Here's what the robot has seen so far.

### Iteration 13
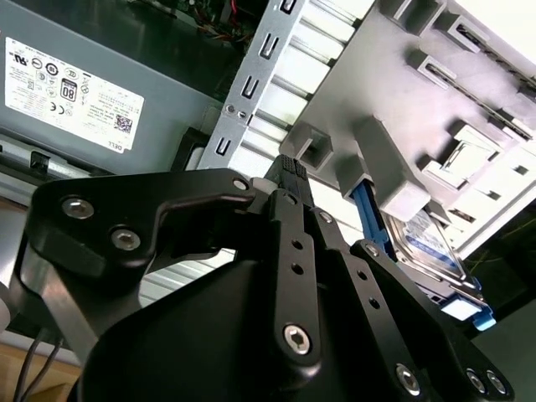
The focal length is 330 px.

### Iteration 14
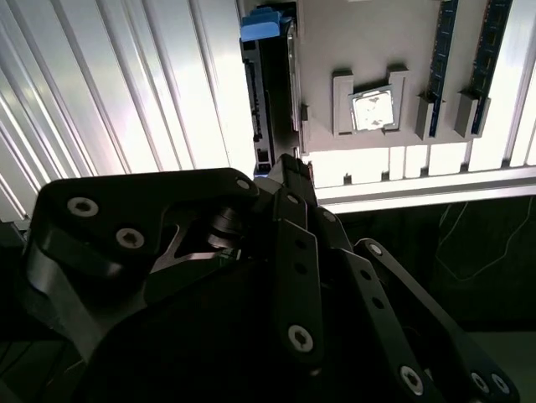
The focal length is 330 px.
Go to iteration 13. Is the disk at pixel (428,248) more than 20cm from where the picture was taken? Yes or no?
yes
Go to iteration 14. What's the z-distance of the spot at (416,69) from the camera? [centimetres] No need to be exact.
approx. 29cm
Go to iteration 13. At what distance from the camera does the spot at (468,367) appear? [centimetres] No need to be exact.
approx. 8cm
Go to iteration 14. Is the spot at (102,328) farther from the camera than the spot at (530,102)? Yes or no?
no
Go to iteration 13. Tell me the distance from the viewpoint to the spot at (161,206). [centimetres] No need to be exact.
approx. 9cm
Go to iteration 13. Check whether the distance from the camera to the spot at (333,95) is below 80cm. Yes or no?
yes
